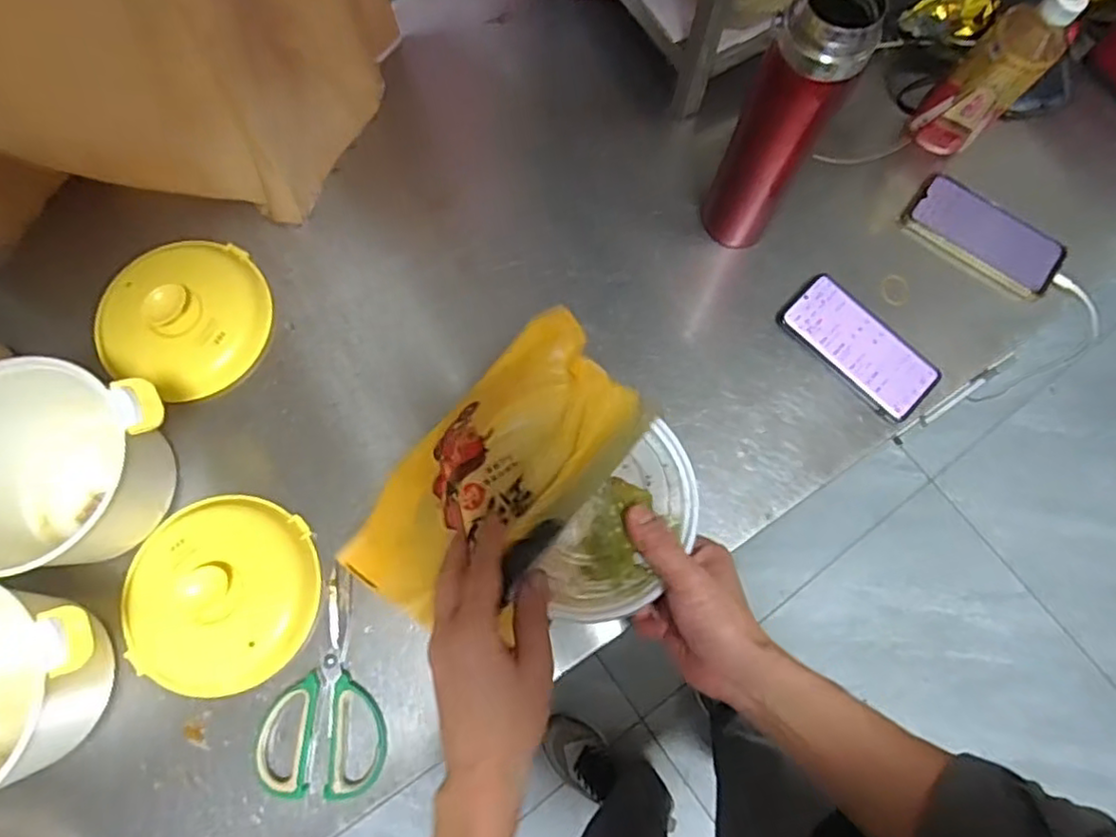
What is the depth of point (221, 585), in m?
0.55
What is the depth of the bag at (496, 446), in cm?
49.7
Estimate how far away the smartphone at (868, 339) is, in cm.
65.5
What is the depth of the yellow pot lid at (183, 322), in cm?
64.5
